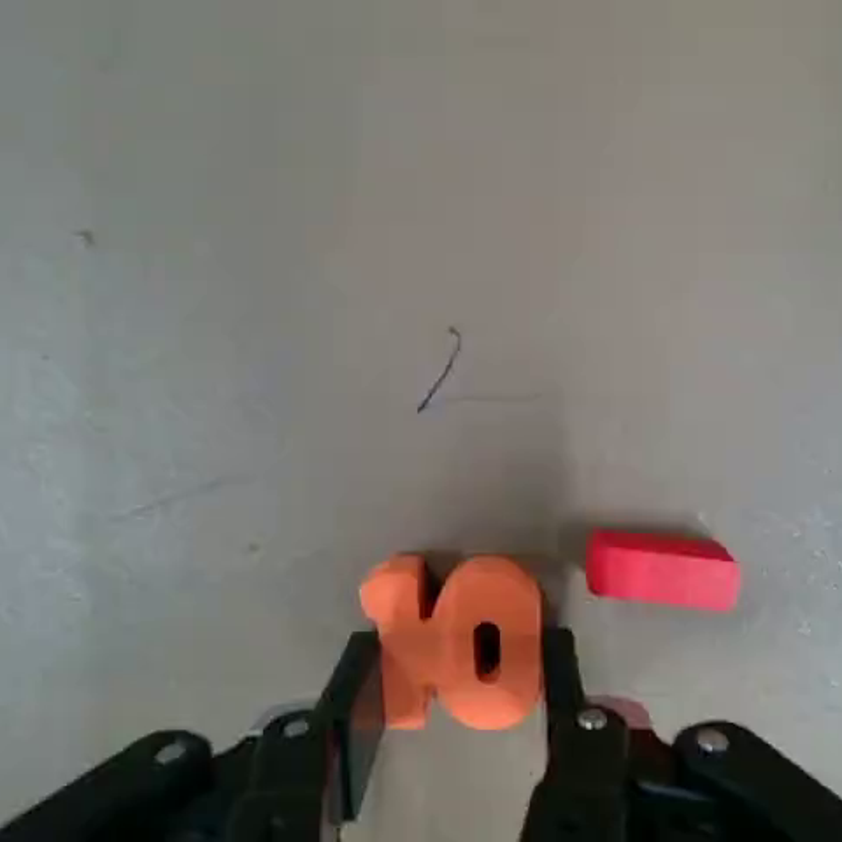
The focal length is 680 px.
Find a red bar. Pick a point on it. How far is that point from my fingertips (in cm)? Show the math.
Where the fingertips would meet: pixel (466, 662), depth ≈ 15.6 cm
Red bar: pixel (662, 570), depth ≈ 14.4 cm
Ahead = object depth - fingertip depth = 14.4 - 15.6 = -1.2 cm
Right of the fingertips ≈ 4.2 cm
Down from the fingertips ≈ -2.4 cm
Total distance = √(ahead² + right² + down²) = √((-1.2)² + 4.2² + (-2.4)²) = 5.0 cm
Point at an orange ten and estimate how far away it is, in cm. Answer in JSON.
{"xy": [462, 644], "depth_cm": 14.8}
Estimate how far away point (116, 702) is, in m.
0.167
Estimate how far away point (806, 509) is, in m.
0.151
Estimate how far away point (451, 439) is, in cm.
15.4
